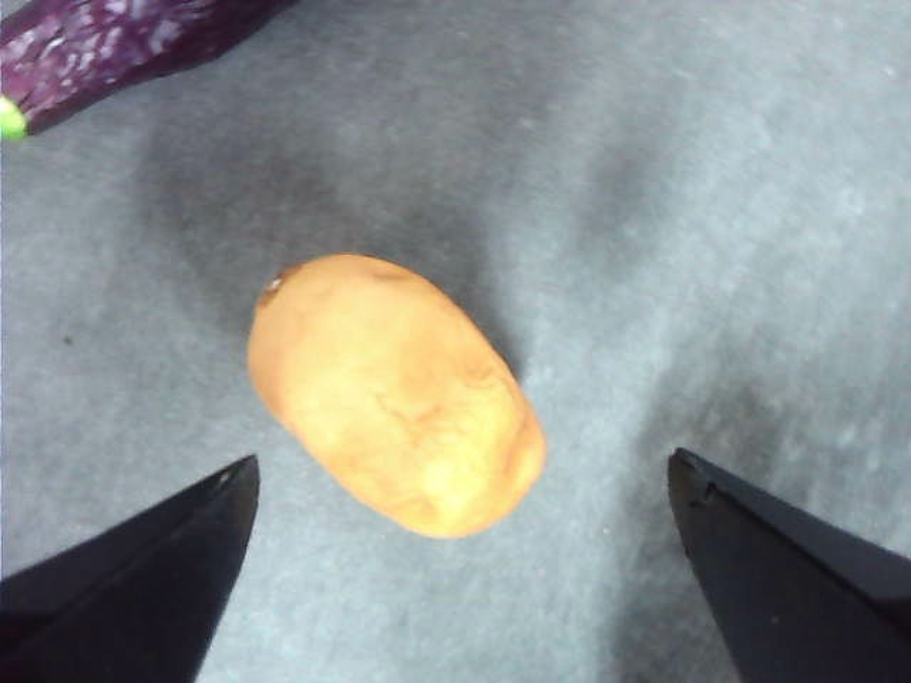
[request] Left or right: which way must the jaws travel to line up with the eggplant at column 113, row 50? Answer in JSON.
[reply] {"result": "left"}
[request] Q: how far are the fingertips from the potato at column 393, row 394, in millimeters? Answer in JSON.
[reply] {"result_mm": 34}
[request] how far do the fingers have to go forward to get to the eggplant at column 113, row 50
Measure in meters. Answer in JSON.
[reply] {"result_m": 0.051}
